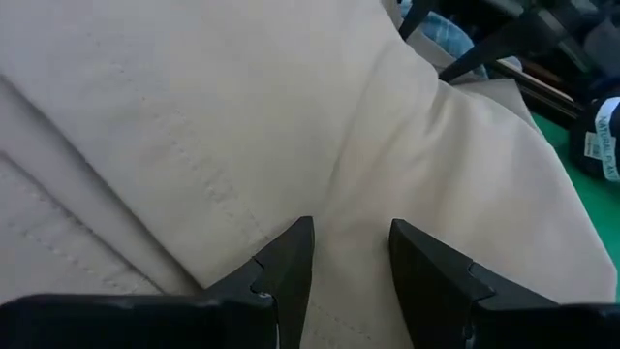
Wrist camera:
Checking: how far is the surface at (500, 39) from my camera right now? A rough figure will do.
I'd estimate 21 cm.
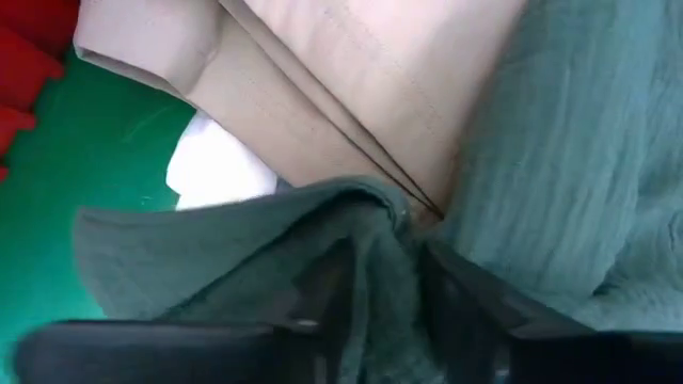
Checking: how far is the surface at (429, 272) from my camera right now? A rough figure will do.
I'd estimate 9 cm.
